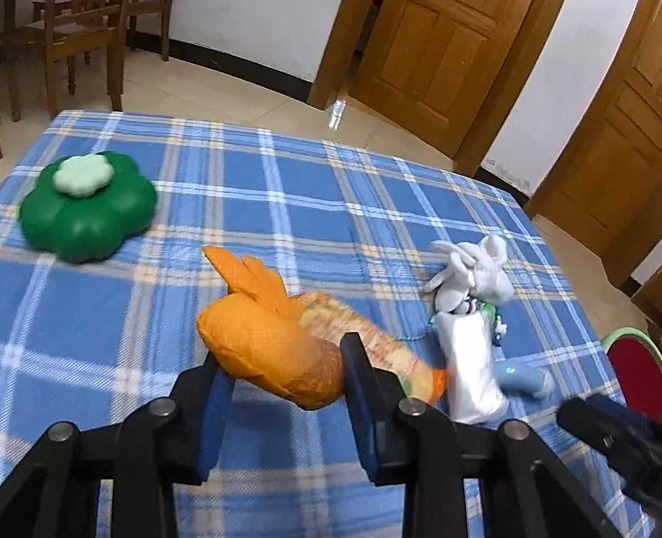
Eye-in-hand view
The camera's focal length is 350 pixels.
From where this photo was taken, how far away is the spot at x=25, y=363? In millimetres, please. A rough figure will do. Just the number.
120
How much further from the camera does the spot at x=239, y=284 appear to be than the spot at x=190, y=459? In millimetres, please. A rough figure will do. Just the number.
55
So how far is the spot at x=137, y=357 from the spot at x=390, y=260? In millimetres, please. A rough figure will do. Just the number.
184
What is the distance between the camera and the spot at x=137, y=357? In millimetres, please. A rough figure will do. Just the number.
150
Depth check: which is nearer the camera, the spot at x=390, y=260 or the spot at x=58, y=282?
spot at x=58, y=282
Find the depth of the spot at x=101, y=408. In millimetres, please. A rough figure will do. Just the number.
127
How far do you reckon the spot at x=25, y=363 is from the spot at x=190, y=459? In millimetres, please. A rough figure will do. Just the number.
133
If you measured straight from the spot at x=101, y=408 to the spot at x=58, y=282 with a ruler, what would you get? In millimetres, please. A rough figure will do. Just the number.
79
